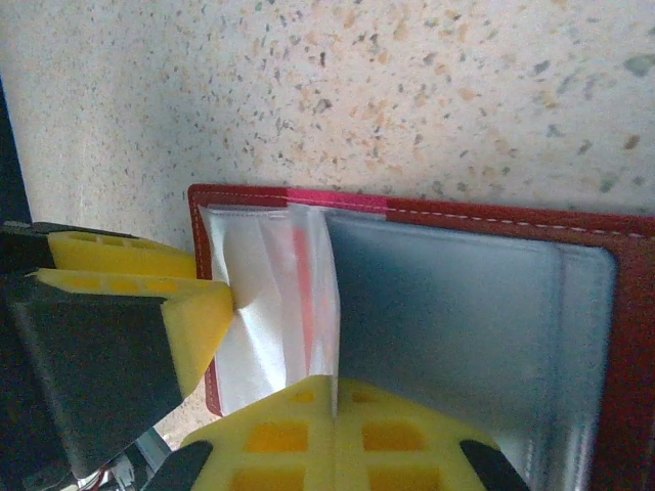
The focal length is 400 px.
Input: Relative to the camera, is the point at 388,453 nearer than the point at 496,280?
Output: Yes
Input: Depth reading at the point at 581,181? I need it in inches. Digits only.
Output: 2.8
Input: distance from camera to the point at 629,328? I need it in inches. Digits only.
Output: 2.6
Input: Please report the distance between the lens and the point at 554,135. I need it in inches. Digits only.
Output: 2.8
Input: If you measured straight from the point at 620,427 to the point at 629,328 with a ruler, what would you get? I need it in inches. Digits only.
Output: 0.7
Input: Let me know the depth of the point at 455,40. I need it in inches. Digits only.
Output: 3.2
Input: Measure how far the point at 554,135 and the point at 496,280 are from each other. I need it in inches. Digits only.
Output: 1.1
